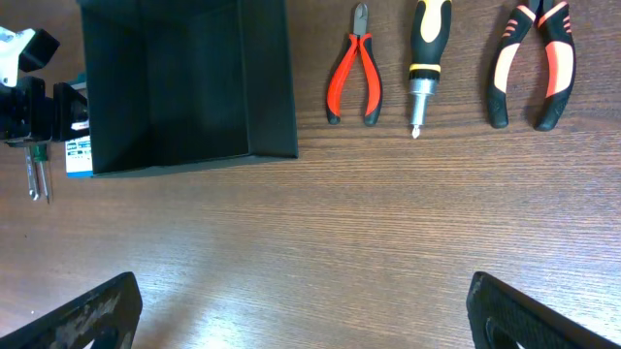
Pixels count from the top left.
Tell me the end-effector-frame translation to the pliers at (559, 73).
Roughly 0.181 m to the right, 0.044 m up and 0.164 m forward.
teleop check: sideways distance from claw to the box at (192, 110)?
Approximately 0.138 m to the left.
Along the gripper's forward direction, how far do the fingertips have left to the box at (192, 110)?
About 0.297 m along the axis.
